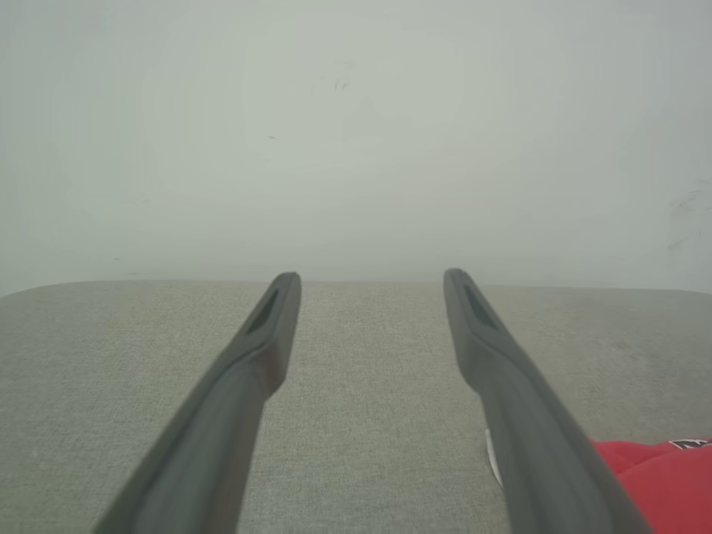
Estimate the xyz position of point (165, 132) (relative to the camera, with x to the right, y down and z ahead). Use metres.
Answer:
(-0.301, -0.214, 0.589)

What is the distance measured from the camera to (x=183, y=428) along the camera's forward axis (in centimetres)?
6.6

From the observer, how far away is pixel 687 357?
36.7cm

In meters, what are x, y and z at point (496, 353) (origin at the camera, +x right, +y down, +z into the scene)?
(0.028, 0.017, 0.072)

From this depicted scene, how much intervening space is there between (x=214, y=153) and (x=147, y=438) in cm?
46.8

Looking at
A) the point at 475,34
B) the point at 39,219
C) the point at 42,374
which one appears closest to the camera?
the point at 42,374

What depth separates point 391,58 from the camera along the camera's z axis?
553 millimetres

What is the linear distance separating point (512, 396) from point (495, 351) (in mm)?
10

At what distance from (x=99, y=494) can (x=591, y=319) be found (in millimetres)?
502

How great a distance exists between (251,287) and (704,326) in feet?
1.99

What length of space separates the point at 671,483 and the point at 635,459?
0.03 metres

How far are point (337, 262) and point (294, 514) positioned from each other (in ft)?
1.65

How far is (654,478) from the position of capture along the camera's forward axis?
0.21 metres

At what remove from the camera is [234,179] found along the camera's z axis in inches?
24.65

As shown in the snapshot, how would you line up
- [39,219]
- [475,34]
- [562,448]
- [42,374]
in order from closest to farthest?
[562,448] → [42,374] → [475,34] → [39,219]

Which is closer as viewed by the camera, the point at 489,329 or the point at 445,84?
the point at 489,329

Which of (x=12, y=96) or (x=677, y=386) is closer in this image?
(x=677, y=386)

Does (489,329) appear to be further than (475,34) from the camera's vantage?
No

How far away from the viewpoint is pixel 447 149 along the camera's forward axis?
0.62 metres

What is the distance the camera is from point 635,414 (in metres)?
0.29

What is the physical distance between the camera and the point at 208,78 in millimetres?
556

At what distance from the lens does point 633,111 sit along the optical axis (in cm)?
60.2

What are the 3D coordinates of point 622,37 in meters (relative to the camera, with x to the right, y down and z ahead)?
(0.451, -0.391, 0.549)
